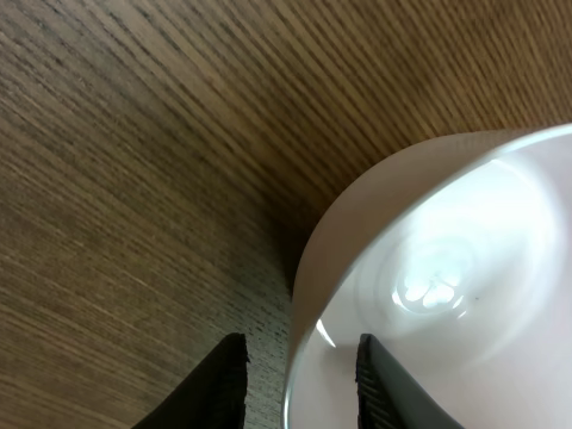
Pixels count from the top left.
point (197, 143) camera depth:
10 centimeters.
point (136, 257) camera distance:
11 centimeters.
point (400, 58) z distance from camera:
10 centimeters.
measured depth of point (92, 187):
10 centimeters.
point (92, 187) distance from point (400, 58):
9 centimeters.
